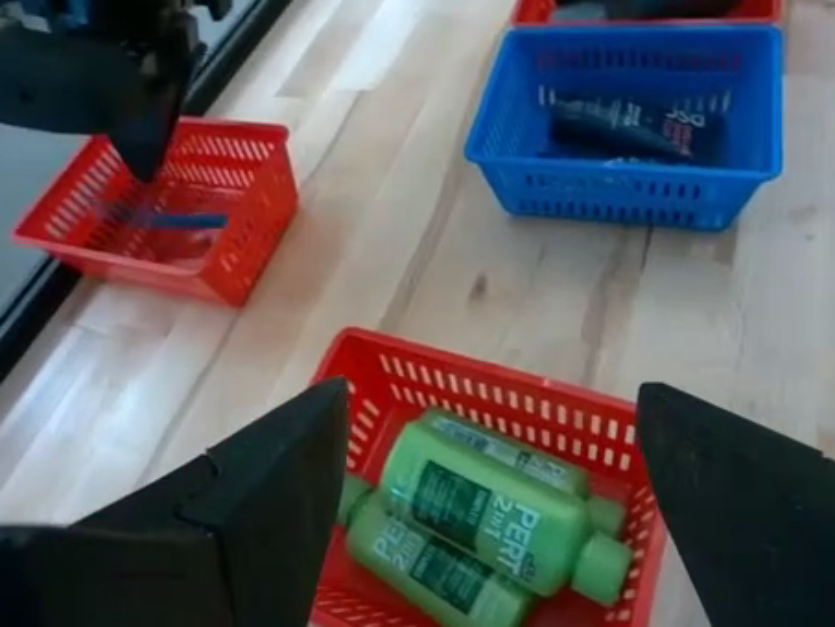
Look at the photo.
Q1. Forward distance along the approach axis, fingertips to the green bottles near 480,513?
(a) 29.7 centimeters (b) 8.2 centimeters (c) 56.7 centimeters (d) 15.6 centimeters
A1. b

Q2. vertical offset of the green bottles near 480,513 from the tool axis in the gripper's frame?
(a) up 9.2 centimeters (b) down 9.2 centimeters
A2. b

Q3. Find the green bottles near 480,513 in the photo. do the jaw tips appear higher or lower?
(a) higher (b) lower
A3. a

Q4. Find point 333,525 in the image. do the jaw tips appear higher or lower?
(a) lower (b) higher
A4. b

